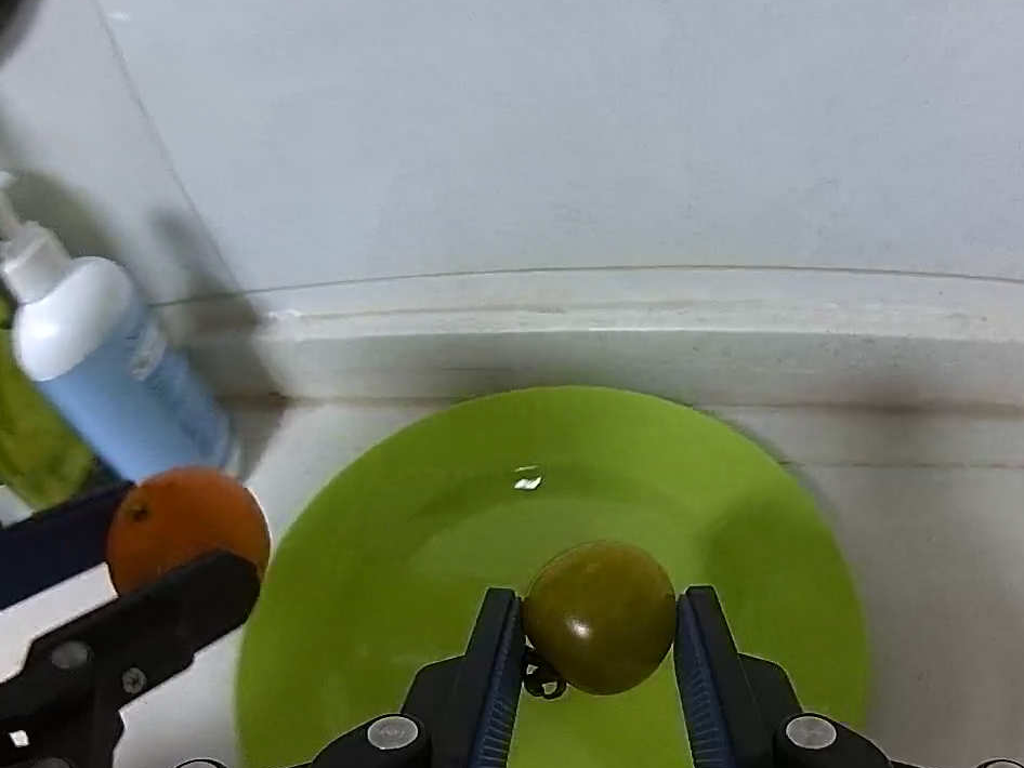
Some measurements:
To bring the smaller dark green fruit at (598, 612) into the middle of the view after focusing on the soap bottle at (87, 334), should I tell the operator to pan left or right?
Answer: Right.
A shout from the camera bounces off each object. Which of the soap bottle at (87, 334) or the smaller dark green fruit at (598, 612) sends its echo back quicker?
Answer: The smaller dark green fruit.
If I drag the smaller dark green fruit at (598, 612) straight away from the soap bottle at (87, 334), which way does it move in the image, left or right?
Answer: Right.
